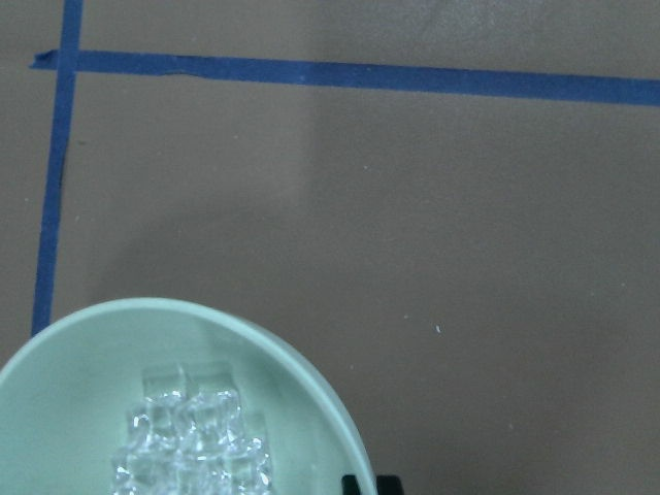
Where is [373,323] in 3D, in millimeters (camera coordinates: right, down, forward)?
(18, 33, 201)

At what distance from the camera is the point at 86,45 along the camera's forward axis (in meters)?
0.22

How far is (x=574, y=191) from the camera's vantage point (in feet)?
0.62

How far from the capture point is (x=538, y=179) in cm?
19.0

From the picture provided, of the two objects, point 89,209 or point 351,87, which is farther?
point 89,209

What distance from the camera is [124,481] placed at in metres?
0.20

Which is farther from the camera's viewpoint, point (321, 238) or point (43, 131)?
point (43, 131)

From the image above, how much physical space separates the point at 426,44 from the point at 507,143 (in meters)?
0.05

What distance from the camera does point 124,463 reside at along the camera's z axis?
195 millimetres

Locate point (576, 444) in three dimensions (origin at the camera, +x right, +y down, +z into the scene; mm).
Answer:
(98, 79, 189)

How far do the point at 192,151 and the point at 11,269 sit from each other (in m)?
0.11

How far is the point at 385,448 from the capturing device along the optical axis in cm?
20.1

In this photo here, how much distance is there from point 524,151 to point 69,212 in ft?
0.67

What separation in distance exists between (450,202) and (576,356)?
0.08 m

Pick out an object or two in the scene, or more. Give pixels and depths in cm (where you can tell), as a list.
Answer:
- ice [191, 444]
- bowl [84, 352]: 18.5 cm

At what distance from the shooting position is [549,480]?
0.19 metres

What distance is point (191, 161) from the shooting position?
0.21 metres

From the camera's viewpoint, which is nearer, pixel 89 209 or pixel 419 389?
pixel 419 389
